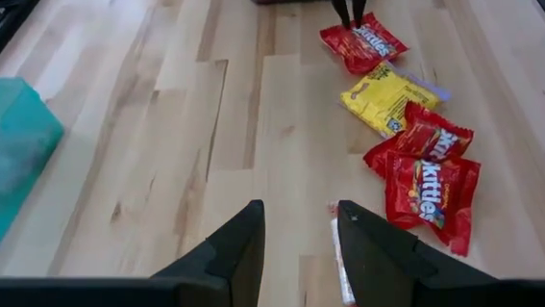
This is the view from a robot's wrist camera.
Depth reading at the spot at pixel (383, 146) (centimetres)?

27.1 cm

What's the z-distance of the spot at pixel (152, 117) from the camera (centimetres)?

34.9 cm

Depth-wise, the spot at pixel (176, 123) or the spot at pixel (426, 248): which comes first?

The spot at pixel (426, 248)

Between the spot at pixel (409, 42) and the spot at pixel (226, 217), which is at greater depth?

The spot at pixel (409, 42)

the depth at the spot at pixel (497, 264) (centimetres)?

22.1 cm

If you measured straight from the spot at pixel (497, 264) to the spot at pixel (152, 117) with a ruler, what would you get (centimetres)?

34.5 cm

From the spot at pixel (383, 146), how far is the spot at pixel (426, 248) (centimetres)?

21.2 cm

